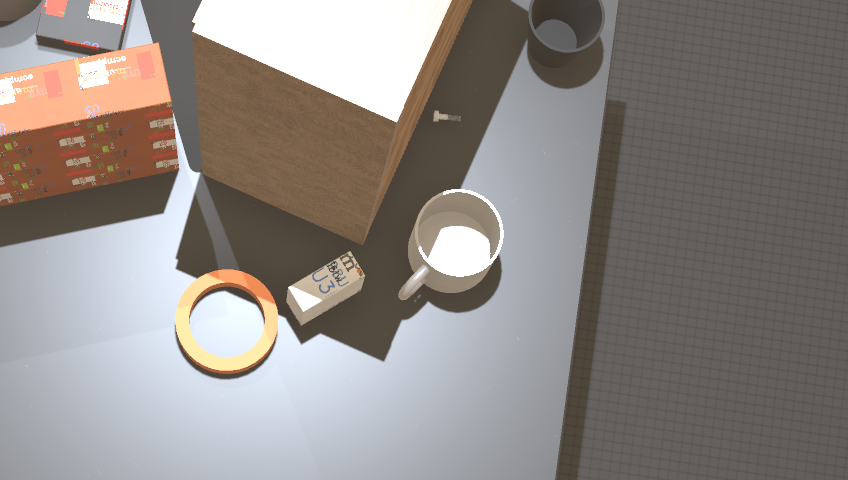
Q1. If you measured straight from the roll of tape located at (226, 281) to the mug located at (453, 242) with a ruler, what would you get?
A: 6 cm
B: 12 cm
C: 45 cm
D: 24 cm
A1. D

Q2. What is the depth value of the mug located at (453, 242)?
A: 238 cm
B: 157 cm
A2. A

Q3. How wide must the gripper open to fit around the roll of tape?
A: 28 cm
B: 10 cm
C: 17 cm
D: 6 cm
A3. B

